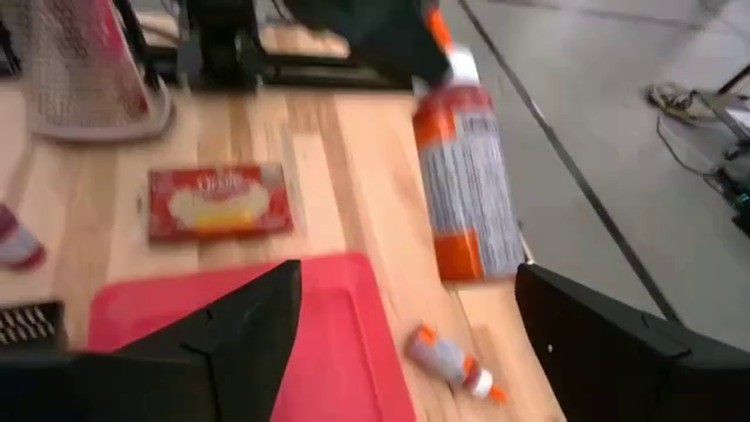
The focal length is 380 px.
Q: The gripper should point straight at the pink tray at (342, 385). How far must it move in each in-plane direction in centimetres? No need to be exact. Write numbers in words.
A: five centimetres left; twenty-five centimetres down
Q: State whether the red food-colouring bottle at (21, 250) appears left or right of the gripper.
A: left
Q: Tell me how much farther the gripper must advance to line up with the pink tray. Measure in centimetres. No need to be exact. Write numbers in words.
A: twenty-one centimetres
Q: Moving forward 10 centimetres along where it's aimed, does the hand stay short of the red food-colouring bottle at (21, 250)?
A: yes
